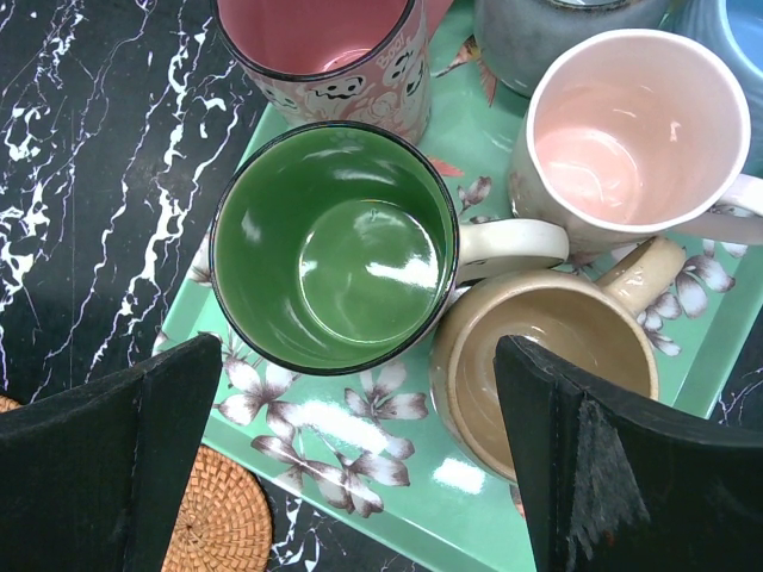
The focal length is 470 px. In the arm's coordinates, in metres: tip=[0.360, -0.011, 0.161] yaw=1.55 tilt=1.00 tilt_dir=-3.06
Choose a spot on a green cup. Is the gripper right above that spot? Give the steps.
Green cup: pixel (340, 249)
Where the gripper would land: (395, 343)
Gap right in the picture ≈ -0.033 m
Gap up in the picture ≈ 0.056 m
Picture right, in the arm's axes = (cos(yaw), sin(yaw)) = (cos(1.55), sin(1.55)) = (0.021, 1.000)
Picture up, in the arm's axes = (-sin(yaw), cos(yaw)) = (-1.000, 0.021)
Move = gap right · picture right + gap up · picture up = -0.033 · (0.021, 1.000) + 0.056 · (-1.000, 0.021) = (-0.057, -0.032) m
New position = tip + move = (0.360, -0.011) + (-0.057, -0.032) = (0.303, -0.043) m
Distance to move = √((-0.057)² + (-0.032)²) = 0.065 m
Lined up (within 0.02 m)? 0.065 ≥ 0.02, so no
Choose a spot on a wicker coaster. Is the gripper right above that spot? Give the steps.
Wicker coaster: pixel (223, 529)
Where the gripper would land: (395, 343)
Gap right in the picture ≈ -0.112 m
Gap up in the picture ≈ -0.118 m
Picture right, in the arm's axes = (cos(yaw), sin(yaw)) = (cos(1.55), sin(1.55)) = (0.021, 1.000)
Picture up, in the arm's axes = (-sin(yaw), cos(yaw)) = (-1.000, 0.021)
Move = gap right · picture right + gap up · picture up = -0.112 · (0.021, 1.000) + (-0.118) · (-1.000, 0.021) = (0.116, -0.114) m
New position = tip + move = (0.360, -0.011) + (0.116, -0.114) = (0.476, -0.125) m
Distance to move = √(0.116² + (-0.114)²) = 0.163 m
Lined up (within 0.02 m)? 0.163 ≥ 0.02, so no
